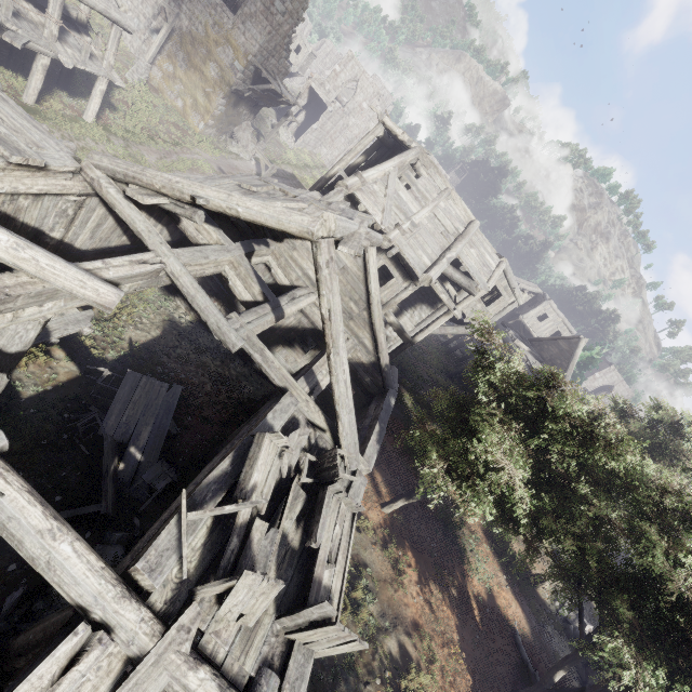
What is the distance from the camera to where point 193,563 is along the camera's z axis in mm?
4535

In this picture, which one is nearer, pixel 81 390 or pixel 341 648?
pixel 341 648

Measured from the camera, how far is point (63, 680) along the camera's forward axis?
3.16m

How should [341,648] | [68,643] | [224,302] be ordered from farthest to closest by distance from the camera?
1. [224,302]
2. [341,648]
3. [68,643]

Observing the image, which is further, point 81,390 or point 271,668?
point 81,390

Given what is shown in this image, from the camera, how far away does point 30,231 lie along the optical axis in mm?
7551

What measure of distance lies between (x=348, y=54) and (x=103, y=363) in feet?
158

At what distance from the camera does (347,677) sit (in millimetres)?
7777

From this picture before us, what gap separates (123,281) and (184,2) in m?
26.9

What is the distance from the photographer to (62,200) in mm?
7348

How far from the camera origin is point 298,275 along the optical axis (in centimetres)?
1174

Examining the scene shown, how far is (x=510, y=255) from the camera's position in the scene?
74688mm

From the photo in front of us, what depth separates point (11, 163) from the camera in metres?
5.85

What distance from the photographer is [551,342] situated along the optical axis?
2677cm

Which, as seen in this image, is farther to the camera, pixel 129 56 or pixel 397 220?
pixel 129 56

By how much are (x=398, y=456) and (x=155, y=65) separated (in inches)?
1189

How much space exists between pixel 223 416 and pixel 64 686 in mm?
8384

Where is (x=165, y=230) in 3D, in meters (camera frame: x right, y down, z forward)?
(-5.91, -3.78, 11.35)

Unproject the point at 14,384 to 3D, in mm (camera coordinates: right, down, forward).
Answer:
(-7775, 901, 8117)

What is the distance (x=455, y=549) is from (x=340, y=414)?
920 cm

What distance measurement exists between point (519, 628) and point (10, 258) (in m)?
17.5

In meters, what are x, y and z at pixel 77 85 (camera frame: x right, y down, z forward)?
(-13.72, -13.28, 17.67)

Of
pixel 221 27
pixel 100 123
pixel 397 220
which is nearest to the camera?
pixel 397 220
